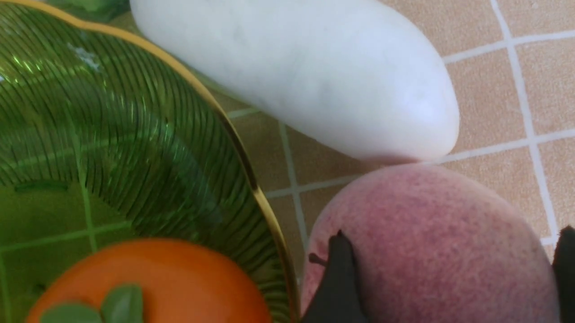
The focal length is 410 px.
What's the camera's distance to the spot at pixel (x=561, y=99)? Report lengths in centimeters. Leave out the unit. 16.8
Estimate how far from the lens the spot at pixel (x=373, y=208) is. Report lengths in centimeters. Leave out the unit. 9.8
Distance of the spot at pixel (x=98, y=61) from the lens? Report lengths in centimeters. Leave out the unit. 17.5
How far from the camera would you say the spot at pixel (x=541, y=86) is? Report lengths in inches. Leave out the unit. 6.7
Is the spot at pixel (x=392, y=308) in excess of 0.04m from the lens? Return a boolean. true
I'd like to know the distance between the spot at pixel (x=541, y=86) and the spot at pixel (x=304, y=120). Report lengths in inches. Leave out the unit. 4.1
